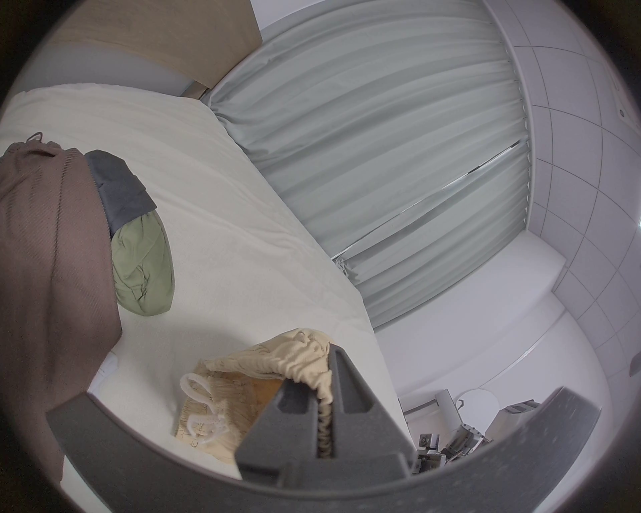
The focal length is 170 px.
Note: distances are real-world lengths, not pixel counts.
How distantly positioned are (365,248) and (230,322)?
1.274 m

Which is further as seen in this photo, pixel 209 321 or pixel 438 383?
pixel 438 383

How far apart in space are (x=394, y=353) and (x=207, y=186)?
2399 mm

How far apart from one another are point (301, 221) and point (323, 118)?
2.251 ft

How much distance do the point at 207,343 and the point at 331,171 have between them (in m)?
1.085

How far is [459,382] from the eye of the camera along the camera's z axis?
56.48 inches

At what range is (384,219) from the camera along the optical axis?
126.8 centimetres

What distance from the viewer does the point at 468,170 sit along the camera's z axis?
106.7cm

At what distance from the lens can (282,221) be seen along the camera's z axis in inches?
33.34

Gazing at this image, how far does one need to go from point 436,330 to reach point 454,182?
167.3 centimetres

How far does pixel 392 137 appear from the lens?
91.8 centimetres

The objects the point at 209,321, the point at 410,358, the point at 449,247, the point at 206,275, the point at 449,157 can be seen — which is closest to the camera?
the point at 209,321

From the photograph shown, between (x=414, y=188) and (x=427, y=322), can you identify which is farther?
(x=427, y=322)

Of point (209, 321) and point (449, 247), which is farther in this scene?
point (449, 247)

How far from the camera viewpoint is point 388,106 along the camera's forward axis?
2.668ft

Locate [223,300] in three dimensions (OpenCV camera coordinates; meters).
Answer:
(-0.183, 0.081, 0.297)

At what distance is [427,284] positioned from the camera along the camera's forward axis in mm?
1745

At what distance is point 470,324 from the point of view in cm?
160.6

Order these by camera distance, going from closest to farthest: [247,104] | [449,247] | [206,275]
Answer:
1. [206,275]
2. [247,104]
3. [449,247]

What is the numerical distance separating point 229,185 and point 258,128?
572 mm

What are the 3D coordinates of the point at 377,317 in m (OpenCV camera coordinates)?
(0.679, 0.720, 1.944)

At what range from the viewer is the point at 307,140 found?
3.001ft

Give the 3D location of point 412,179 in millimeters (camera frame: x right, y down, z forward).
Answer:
(662, -562, 1096)
